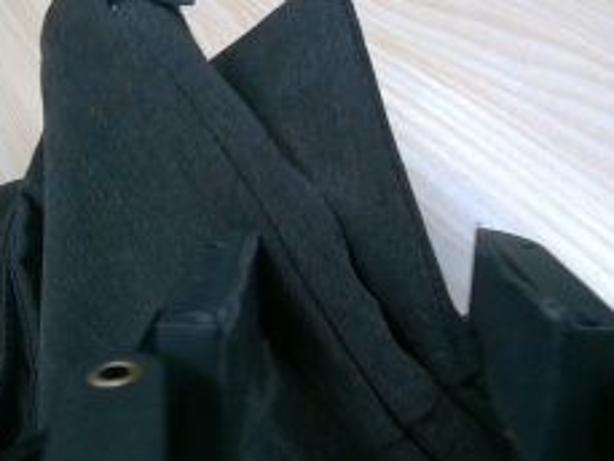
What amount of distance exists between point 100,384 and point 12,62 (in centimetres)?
32.0

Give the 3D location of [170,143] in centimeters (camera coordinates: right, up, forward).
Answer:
(-3.0, 1.9, 13.0)

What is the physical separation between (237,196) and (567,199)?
5.56 inches

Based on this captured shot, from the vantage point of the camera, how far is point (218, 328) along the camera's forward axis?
7.2 centimetres

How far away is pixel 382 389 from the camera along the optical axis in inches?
4.42

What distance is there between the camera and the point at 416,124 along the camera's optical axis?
0.244 meters

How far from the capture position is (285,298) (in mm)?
112

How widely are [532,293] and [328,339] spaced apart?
43 millimetres

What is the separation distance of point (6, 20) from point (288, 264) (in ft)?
1.085

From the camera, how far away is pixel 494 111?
0.785 feet

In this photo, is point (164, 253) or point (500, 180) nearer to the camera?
point (164, 253)

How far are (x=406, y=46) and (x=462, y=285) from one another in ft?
0.410

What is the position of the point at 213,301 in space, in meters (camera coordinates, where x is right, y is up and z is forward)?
(-0.012, -0.009, 0.077)

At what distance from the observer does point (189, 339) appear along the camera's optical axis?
72 mm

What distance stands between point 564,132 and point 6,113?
0.270 m

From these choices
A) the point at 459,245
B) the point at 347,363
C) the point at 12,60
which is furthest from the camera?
the point at 12,60

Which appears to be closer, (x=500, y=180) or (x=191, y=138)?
(x=191, y=138)

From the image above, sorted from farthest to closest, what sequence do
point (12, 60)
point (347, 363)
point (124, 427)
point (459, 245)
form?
point (12, 60), point (459, 245), point (347, 363), point (124, 427)

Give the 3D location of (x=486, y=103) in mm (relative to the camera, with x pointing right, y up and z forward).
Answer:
(75, 53, 243)

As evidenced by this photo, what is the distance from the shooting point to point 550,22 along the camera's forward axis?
0.852 ft

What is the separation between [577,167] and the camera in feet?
0.713

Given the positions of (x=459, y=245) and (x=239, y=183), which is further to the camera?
(x=459, y=245)

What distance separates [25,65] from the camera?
0.325m
